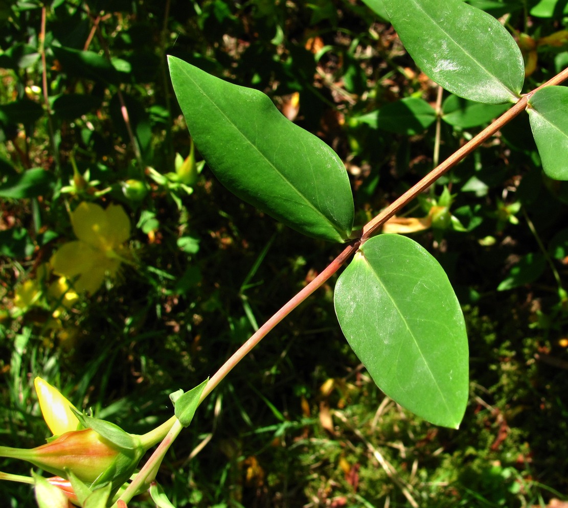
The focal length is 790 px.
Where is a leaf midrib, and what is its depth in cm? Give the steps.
Pixel: (265, 157)
Edge pixels: (183, 70), (341, 236)
Size in the image = √((341 - 183)² + (236 - 70)²) = 229 px
Real size ≈ 5.4 cm
Distance = focal length · real size / size in the image = 790 · 5.4 / 229 = 18.6 cm
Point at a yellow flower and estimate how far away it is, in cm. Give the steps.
Pixel: (92, 246)
Edge pixels: (74, 287), (112, 204)
Size in the image = √((112 - 74)² + (287 - 204)²) = 91 px
Real size ≈ 3.5 cm
Distance = focal length · real size / size in the image = 790 · 3.5 / 91 = 30.4 cm
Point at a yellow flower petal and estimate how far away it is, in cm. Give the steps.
Pixel: (55, 408)
Edge pixels: (36, 377), (68, 431)
Size in the image = √((68 - 36)² + (431 - 377)²) = 63 px
Real size ≈ 1.4 cm
Distance = focal length · real size / size in the image = 790 · 1.4 / 63 = 17.6 cm
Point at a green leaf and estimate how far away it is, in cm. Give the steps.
Pixel: (405, 326)
Edge pixels: (368, 241), (451, 426)
Size in the image = √((451 - 368)² + (426 - 241)²) = 203 px
Real size ≈ 4.4 cm
Distance = focal length · real size / size in the image = 790 · 4.4 / 203 = 17.1 cm
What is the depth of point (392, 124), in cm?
25.3
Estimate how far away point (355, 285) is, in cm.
18.2
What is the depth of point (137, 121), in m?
0.26
